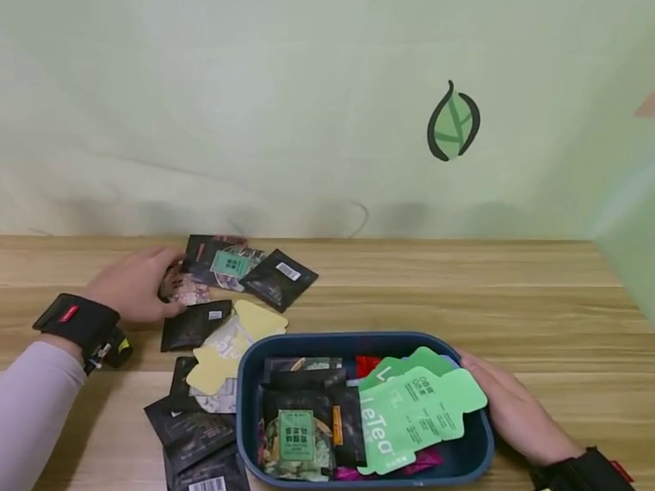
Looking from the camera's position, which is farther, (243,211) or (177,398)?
(243,211)

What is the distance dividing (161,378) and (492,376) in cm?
36.1

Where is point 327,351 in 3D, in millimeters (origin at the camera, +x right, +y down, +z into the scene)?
(-2, 137, 534)

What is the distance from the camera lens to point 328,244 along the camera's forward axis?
697mm

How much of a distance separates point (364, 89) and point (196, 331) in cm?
38.4

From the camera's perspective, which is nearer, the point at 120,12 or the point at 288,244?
the point at 120,12

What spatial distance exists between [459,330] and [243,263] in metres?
0.303

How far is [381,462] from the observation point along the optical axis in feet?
1.444

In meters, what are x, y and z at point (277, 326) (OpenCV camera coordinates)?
(-0.066, 0.117, 0.580)

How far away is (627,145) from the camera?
1.902 ft

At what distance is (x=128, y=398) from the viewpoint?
495 millimetres

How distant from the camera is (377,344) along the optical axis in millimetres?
532

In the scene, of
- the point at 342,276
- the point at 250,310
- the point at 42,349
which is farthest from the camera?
the point at 342,276

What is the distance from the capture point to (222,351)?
0.541m

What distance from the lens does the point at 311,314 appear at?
607 millimetres

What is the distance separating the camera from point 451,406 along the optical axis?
1.505ft

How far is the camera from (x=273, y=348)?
1.706 feet

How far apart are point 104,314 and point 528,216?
58.7 cm

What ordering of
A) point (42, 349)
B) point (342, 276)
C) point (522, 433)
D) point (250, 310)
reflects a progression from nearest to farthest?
point (42, 349) → point (522, 433) → point (250, 310) → point (342, 276)

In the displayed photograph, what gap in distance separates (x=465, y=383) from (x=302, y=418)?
16.6cm

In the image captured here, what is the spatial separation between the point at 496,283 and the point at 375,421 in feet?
1.061

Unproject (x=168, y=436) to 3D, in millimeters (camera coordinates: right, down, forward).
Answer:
(-167, 223, 462)

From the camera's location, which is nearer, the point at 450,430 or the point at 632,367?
the point at 450,430
